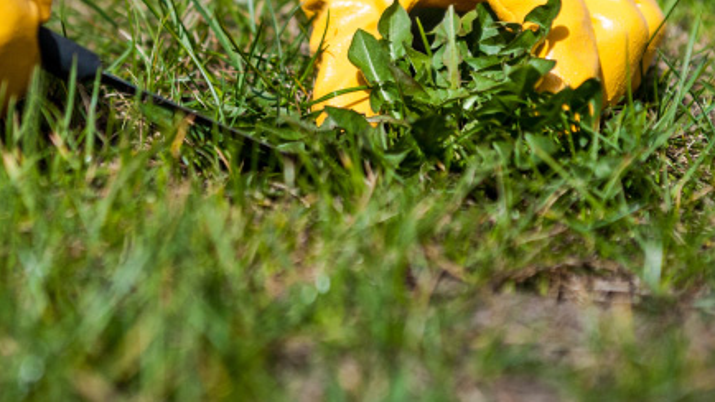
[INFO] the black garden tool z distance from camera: 22 inches.
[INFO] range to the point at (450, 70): 22 inches.
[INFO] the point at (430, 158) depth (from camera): 21 inches.
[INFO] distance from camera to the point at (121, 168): 21 inches.
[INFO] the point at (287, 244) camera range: 20 inches.
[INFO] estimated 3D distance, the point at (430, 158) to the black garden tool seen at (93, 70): 5 inches.
